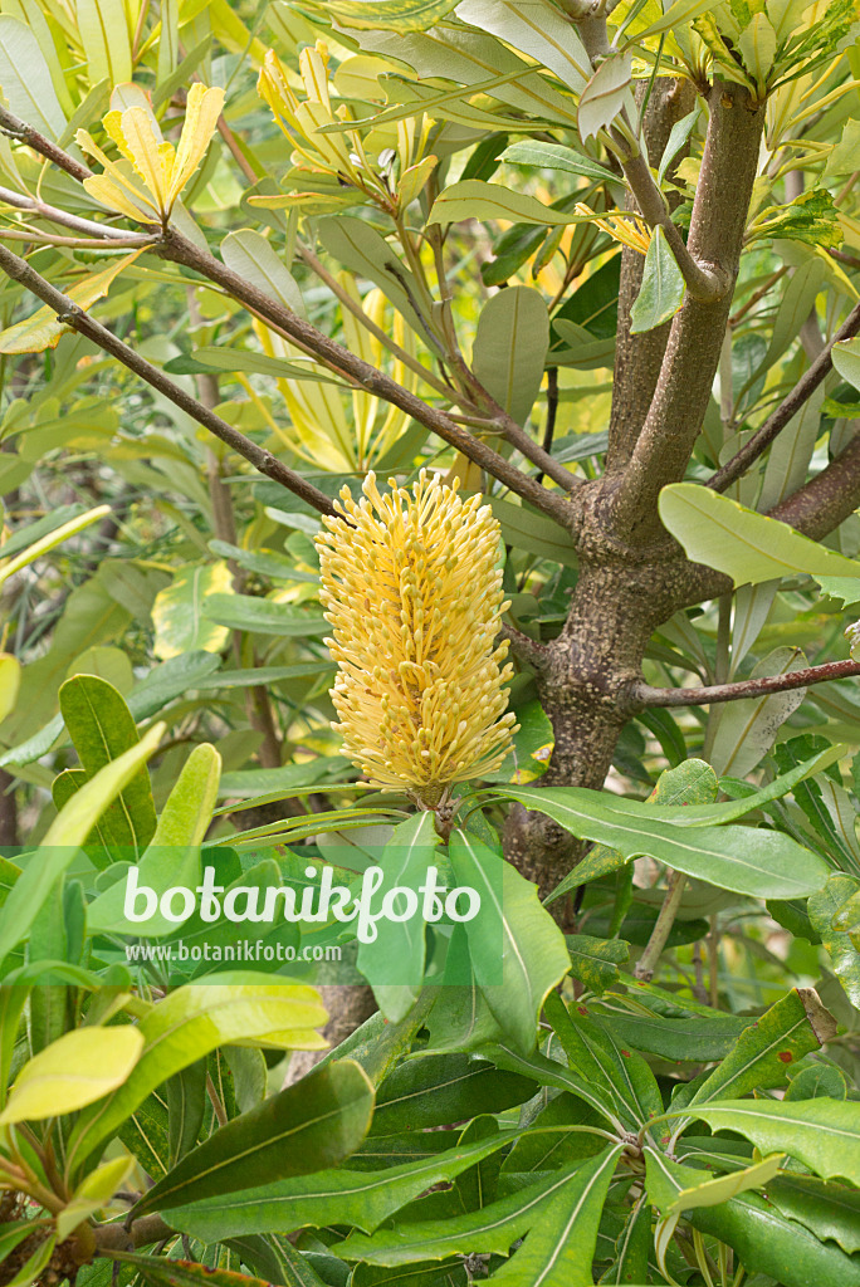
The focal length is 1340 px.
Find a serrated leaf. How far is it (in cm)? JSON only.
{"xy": [274, 1139], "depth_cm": 43.4}
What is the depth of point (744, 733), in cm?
65.9
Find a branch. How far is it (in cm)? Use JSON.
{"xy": [693, 316], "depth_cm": 59.6}
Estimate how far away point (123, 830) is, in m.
0.49
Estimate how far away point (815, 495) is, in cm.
68.0
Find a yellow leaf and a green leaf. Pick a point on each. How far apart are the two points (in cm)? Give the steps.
Yellow leaf: at (195, 136), depth ≈ 59.9 cm
Green leaf: at (330, 1195), depth ≈ 45.7 cm
Difference in the image plane ≈ 42.2 cm
Depth difference = 59.9 - 45.7 = 14.2 cm
Total distance = √(difference in the image plane² + depth difference²) = √(42.2² + 14.2²) = 44.5 cm
